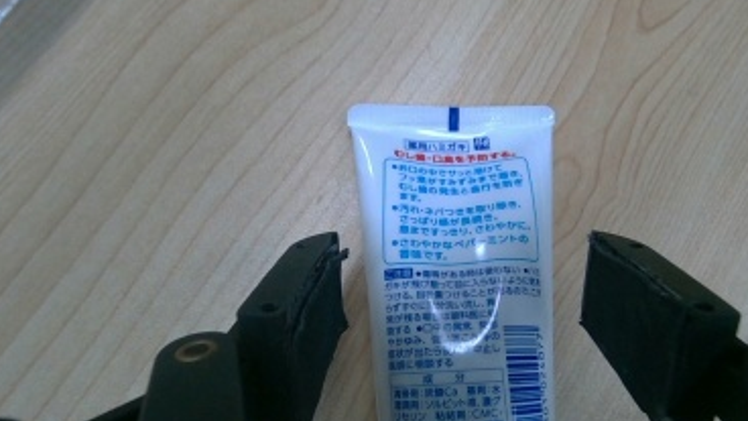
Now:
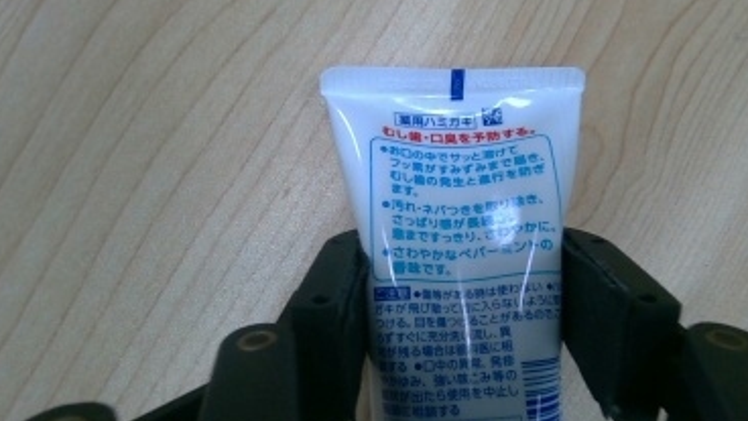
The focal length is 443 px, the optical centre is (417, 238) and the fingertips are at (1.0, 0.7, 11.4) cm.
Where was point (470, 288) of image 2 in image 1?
[463, 269]
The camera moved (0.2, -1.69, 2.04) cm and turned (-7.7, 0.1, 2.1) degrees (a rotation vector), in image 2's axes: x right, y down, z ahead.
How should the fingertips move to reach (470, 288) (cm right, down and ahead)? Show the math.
In image 1: (463, 269)
Lens distortion: small
Without the rotation = (463, 269) rotated by (7.7, -0.1, -2.1) degrees = (462, 208)
Parallax in y = 208 - 288 = -80 px
Pixels from centre = 208 - 238 = -30 px
Depth = (focal length * move down - pixels from centre * move ahead) / parallax = (443 * (-1.69) - (-30) * 2.04) / (-80) = (-748.67 - (-61.2)) / (-80) = -687.47 / (-80) = 8.6 cm
Right of the camera = (x - centre x) * depth / focal length = (470 - 417) * 8.6 / 443 = 1.0 cm
Down from the camera = (y - centre y) * depth / focal length = (288 - 238) * 8.6 / 443 = 1.0 cm
Offset = (right, down, depth) - fingertips = (1.0, 1.0, 8.6) - (1.0, 0.7, 11.4) = (0.0, 0.3, -2.8) cm
Between the fingers? maybe
